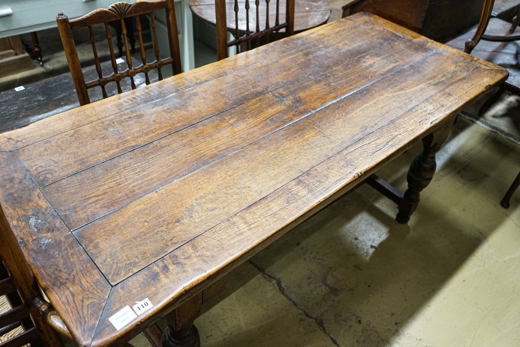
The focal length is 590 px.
If you measured straight from the turned table leg at (x=421, y=171) to the wooden plank at (x=255, y=169) with a ruler, what would you get, in feet? Roughly is fine. Don't use digits. Three feet.
How far off is the turned table leg at (x=421, y=171) from whoever took this picture, in feet? Roughly is fine. Don't use digits. Nine feet.
Would a 0.64 feet slot accommodate the turned table leg at (x=421, y=171) widthwise? (Y/N) Y.
Work out whether the wooden plank at (x=255, y=169) or the baluster turning at (x=97, y=63) is the more distant one. The baluster turning.
